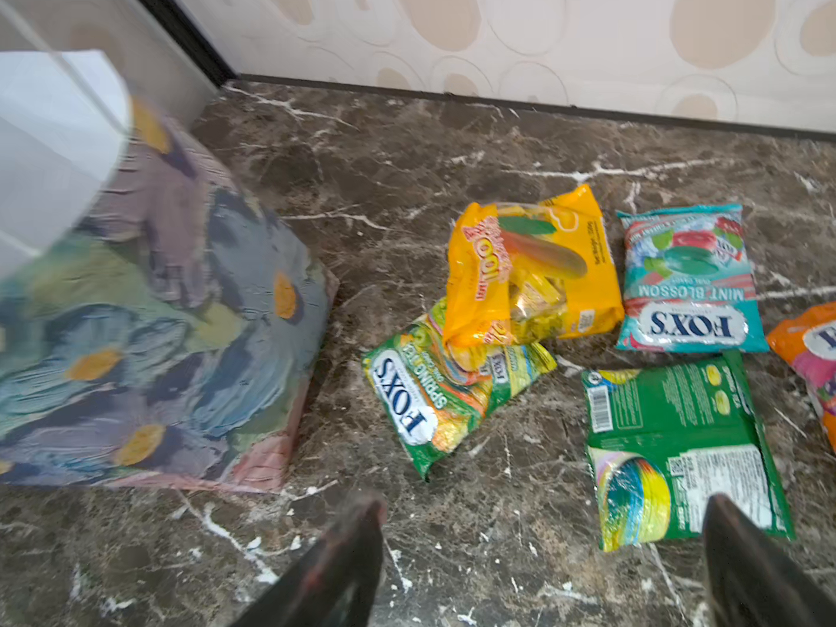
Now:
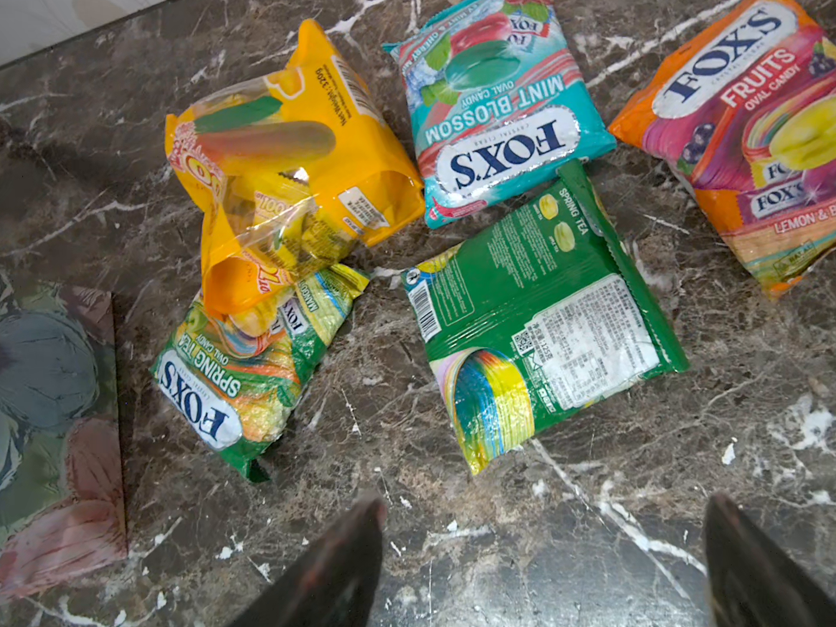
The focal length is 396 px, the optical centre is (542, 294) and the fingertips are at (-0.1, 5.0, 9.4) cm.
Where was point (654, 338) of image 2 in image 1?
[773, 506]
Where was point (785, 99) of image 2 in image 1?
out of view
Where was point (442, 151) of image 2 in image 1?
[647, 304]
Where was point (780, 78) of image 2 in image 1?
out of view
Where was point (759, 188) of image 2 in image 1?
out of view
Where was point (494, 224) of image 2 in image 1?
[664, 366]
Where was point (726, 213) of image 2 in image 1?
out of view
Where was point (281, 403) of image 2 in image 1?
[467, 429]
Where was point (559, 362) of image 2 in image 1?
[700, 494]
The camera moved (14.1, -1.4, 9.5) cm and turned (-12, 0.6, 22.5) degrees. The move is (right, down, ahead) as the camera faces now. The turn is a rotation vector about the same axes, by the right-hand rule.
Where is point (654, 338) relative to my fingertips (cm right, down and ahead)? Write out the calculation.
Match in image 1: (773, 506)
Lens distortion: small
Without the rotation = (773, 506) rotated by (12, -0.6, -22.5) degrees = (798, 316)
Disparity in x = 798 − 654 = 144 px
Pixels from centre = 798 − 542 = 256 px
Depth = (focal length × move right − pixels from centre × move ahead) ÷ disparity = (396 × 14.1 − 256 × 9.5) ÷ 144 = (5583.6 − 2432) ÷ 144 = 3151.6 ÷ 144 = 21.9 cm
Right of the camera = (x − centre x) × depth ÷ focal length = (654 − 542) × 21.9 ÷ 396 = 6.2 cm
Down from the camera = (y − centre y) × depth ÷ focal length = (338 − 294) × 21.9 ÷ 396 = 2.4 cm
Offset = (right, down, depth) − fingertips = (6.2, 2.4, 21.9) − (-0.1, 5.0, 9.4) = (6.3, -2.6, 12.5) cm
Would closing now pinch that exact spot? no
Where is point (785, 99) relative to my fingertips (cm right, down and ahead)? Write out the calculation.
Match in image 1: out of view, so can't triangulate
Depth by eye ≈ 21.4 cm
Right of the camera ≈ 13.2 cm
Down from the camera ≈ -9.9 cm
Offset = (right, down, depth) − fingertips = (13.2, -9.9, 21.4) − (-0.1, 5.0, 9.4) = (13.3, -14.9, 12.0) cm
Would closing now pinch that exact spot? no
